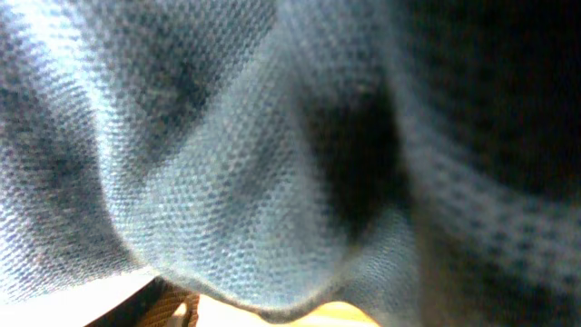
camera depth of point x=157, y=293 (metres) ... 0.067
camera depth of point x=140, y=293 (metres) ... 0.066
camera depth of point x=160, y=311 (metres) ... 0.067
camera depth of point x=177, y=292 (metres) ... 0.075
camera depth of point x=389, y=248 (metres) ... 0.063
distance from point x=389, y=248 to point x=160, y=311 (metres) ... 0.053
